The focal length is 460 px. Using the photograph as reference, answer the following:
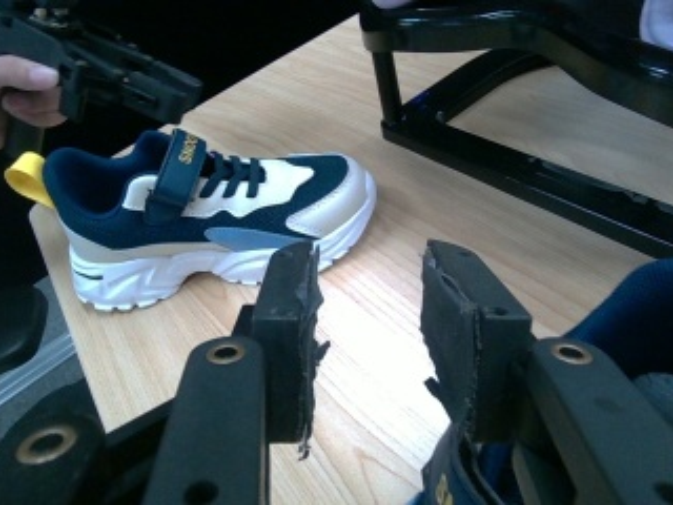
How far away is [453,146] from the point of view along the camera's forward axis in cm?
33.4

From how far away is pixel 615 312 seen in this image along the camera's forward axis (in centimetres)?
13.5

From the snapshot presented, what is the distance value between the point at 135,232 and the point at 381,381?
0.563ft

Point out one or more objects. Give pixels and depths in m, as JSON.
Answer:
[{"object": "black shoe rack", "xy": [554, 179], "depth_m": 0.285}]

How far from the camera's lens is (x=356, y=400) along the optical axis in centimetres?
23.1

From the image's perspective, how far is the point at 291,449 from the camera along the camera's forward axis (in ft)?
0.729

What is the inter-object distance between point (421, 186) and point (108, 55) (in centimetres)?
24.7

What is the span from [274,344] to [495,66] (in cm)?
39.2

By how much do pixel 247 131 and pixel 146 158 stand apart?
0.177 meters

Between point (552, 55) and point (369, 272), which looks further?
point (369, 272)

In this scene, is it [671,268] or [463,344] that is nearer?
[463,344]

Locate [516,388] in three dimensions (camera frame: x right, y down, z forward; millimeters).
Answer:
(30, 23, 76)

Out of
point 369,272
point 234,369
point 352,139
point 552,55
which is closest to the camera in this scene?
point 234,369

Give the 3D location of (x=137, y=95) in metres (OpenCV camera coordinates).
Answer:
(-0.136, -0.107, 0.311)

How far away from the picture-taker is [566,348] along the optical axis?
72 millimetres

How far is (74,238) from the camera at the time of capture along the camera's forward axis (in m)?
0.285

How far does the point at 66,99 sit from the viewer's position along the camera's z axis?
0.978 ft

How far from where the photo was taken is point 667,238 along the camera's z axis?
0.235 m
